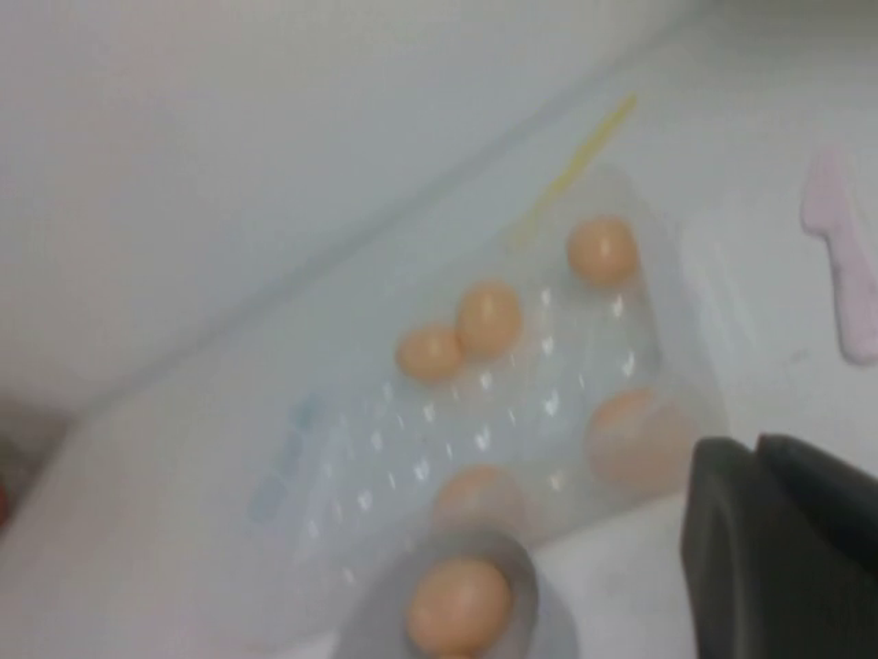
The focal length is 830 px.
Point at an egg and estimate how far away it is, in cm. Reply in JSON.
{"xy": [458, 611], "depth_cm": 37.4}
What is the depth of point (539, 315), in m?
0.562
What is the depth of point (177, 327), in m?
0.992
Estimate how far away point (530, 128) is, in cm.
78.1
